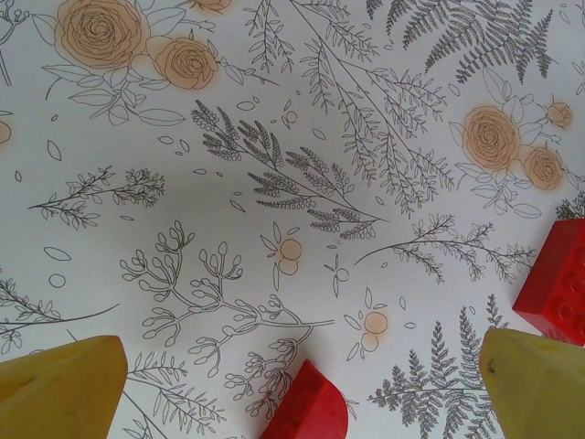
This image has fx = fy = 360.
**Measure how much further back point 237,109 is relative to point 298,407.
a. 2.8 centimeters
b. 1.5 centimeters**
a. 2.8 centimeters

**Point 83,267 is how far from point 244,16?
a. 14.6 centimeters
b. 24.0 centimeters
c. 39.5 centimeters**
a. 14.6 centimeters

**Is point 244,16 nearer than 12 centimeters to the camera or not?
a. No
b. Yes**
a. No

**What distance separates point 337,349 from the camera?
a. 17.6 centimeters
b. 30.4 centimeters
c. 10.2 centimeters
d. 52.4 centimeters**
a. 17.6 centimeters

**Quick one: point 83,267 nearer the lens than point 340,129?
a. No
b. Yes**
b. Yes

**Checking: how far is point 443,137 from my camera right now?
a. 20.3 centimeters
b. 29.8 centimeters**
a. 20.3 centimeters

